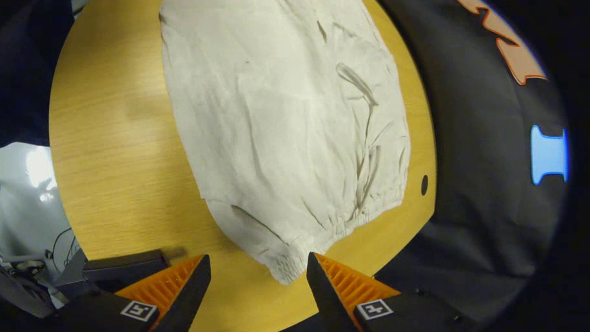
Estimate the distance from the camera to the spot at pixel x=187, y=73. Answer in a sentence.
The depth of the spot at pixel x=187, y=73 is 0.135 m.
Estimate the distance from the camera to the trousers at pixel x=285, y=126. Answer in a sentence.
The depth of the trousers at pixel x=285, y=126 is 0.188 m.
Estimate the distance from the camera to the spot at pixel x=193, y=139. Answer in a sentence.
The depth of the spot at pixel x=193, y=139 is 0.143 m.
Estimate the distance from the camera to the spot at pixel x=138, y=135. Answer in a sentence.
The depth of the spot at pixel x=138, y=135 is 0.118 m.
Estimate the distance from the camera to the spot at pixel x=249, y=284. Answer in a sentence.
The depth of the spot at pixel x=249, y=284 is 0.176 m.
